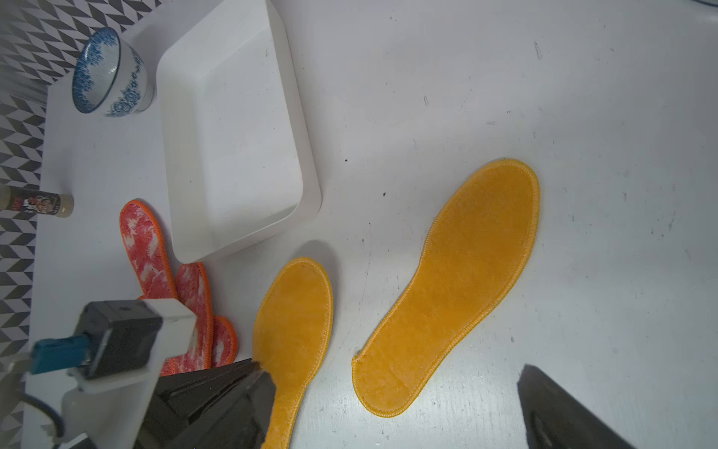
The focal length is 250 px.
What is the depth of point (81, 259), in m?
0.42
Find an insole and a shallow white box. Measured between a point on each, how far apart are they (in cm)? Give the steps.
Insole: at (482, 232), depth ≈ 21.0 cm
Shallow white box: at (243, 184), depth ≈ 30.7 cm
Gap in the image plane ≈ 25.8 cm
Depth gap = 30.7 − 21.0 = 9.7 cm
Total distance = √(gap in the image plane² + depth gap²) = √(25.8² + 9.7²) = 27.6 cm
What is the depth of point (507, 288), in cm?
20.0
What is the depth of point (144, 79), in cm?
38.4
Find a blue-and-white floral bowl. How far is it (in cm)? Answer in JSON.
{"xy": [113, 89], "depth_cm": 35.5}
